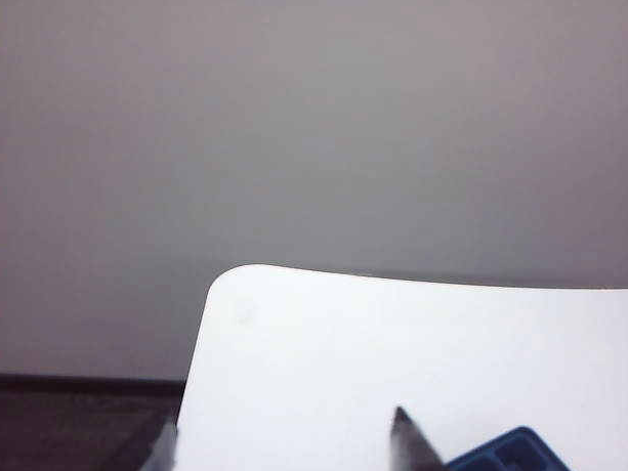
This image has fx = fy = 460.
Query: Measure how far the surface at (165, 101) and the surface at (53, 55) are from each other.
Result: 6.4 inches.
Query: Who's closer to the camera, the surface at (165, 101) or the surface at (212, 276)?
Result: The surface at (165, 101).
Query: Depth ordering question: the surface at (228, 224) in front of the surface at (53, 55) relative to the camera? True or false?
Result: False.
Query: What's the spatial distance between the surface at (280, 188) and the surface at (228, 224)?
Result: 4.9 inches.
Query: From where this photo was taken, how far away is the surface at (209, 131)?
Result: 29.6 inches.
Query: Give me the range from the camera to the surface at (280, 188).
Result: 32.0 inches.
